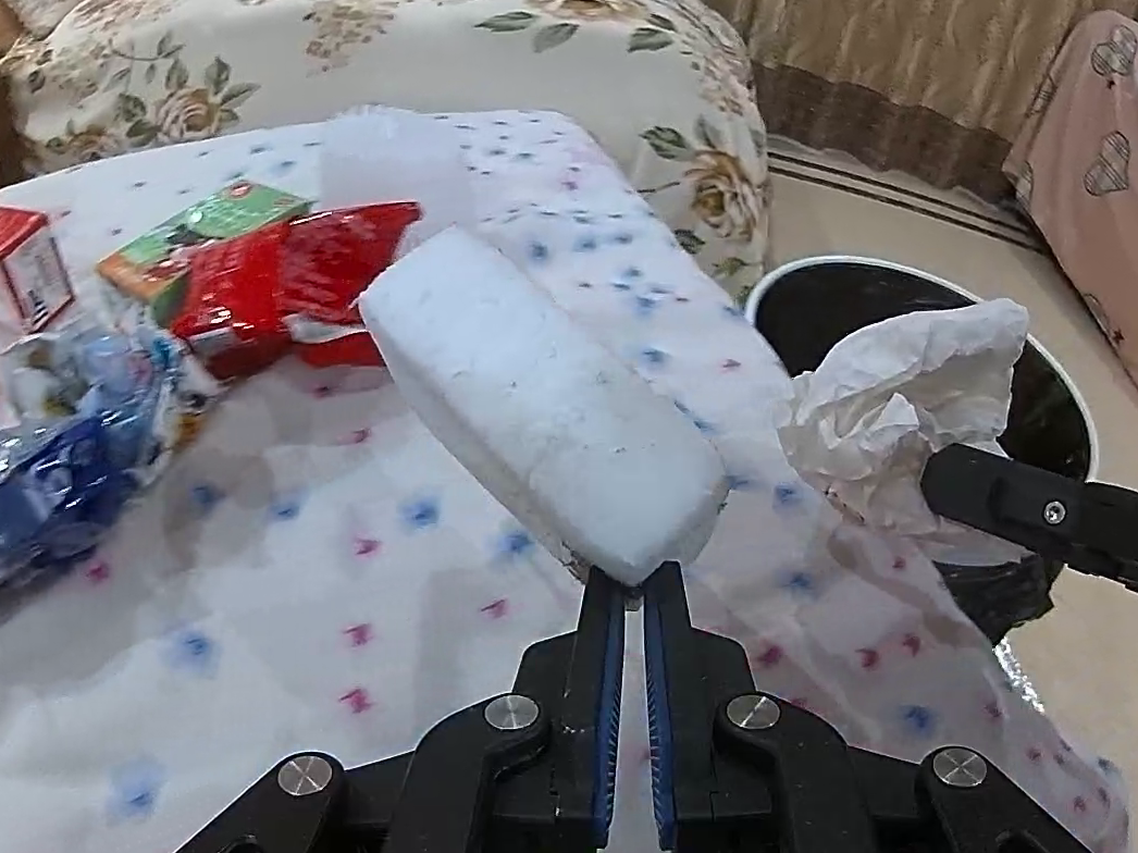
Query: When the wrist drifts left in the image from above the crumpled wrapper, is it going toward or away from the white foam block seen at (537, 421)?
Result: toward
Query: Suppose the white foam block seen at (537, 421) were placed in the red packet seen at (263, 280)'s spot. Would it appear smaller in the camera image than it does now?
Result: yes
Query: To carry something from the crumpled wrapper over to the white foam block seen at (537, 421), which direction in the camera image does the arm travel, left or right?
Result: left
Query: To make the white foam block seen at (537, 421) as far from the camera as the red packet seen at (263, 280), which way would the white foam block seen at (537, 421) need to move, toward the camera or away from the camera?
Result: away from the camera
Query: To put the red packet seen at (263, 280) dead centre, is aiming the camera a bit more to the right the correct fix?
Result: no
